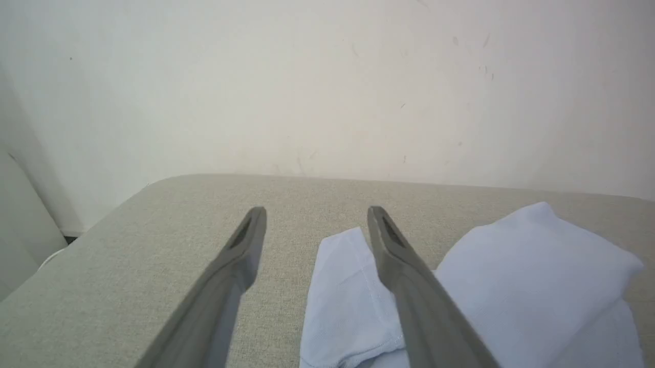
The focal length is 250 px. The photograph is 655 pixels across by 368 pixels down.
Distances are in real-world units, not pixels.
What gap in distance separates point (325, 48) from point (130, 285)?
1.671 feet

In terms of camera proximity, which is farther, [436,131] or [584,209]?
[436,131]

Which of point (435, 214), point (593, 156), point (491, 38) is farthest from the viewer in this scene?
point (593, 156)

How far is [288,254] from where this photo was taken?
0.949 ft

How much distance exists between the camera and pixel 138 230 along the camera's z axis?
13.50 inches

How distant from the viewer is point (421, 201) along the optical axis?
0.404 metres

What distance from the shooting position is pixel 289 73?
0.552m

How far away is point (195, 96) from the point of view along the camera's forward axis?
1.923 ft

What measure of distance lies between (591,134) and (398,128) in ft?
1.538

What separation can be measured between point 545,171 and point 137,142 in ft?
3.481

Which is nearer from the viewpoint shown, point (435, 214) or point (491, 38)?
point (435, 214)

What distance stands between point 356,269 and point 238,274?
203 millimetres

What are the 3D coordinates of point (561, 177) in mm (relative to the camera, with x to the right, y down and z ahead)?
(616, -3, 631)

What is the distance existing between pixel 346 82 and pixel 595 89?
0.557 metres

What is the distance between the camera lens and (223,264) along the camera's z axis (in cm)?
7.4

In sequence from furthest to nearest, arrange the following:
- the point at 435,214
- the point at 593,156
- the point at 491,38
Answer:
the point at 593,156 > the point at 491,38 > the point at 435,214

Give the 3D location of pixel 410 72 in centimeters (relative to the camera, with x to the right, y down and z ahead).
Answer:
(18.4, -22.6, 53.7)

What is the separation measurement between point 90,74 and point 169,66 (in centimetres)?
20.4

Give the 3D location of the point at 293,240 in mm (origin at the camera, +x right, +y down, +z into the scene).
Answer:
(-38, 77, 310)

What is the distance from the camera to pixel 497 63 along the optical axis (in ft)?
1.696

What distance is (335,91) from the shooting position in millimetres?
565

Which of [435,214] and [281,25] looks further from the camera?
[281,25]

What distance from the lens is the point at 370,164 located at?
2.119 feet
